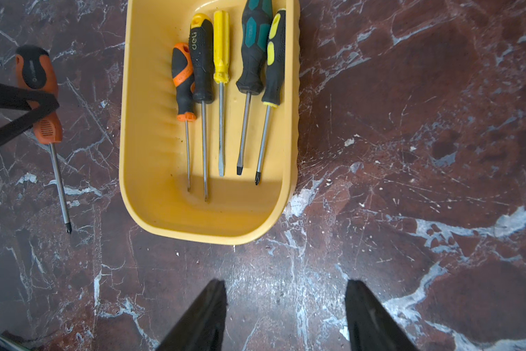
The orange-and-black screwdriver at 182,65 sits 23.6 centimeters from the gripper's fingertips.
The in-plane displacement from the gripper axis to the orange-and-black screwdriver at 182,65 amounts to 11.2 centimeters left and 5.6 centimeters up.
